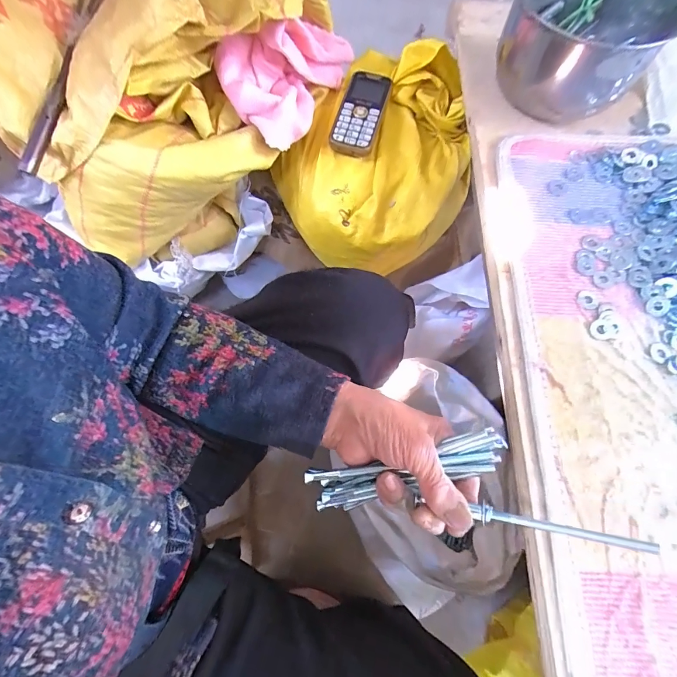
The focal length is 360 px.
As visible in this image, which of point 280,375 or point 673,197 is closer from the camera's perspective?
point 280,375

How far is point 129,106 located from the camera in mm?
411

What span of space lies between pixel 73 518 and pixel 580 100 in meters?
0.613

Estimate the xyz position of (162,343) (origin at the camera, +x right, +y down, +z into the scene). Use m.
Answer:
(-0.153, 0.004, 0.309)

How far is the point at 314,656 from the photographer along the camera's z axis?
312 millimetres

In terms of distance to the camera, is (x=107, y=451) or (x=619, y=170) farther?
(x=619, y=170)

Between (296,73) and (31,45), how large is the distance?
29.9 centimetres

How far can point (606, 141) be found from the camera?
16.55 inches

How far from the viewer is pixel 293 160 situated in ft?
1.646

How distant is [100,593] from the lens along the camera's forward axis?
0.202m

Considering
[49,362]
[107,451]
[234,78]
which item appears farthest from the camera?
[234,78]

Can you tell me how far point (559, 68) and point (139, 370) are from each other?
1.919 feet

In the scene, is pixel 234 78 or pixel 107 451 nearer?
pixel 107 451

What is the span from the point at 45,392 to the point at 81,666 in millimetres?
152

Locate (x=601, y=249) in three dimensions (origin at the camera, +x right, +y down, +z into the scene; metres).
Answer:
(0.265, -0.090, 0.357)

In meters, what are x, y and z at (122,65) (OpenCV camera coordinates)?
(-0.217, -0.274, 0.357)

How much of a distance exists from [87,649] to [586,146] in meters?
0.619

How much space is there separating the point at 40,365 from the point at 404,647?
0.372 meters

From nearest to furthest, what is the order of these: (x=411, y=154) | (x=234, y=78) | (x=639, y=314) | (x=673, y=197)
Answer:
(x=639, y=314), (x=673, y=197), (x=234, y=78), (x=411, y=154)

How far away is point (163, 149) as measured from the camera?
41.7 cm

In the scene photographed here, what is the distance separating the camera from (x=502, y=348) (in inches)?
13.01

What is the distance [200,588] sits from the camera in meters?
0.337

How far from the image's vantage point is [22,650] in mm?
169
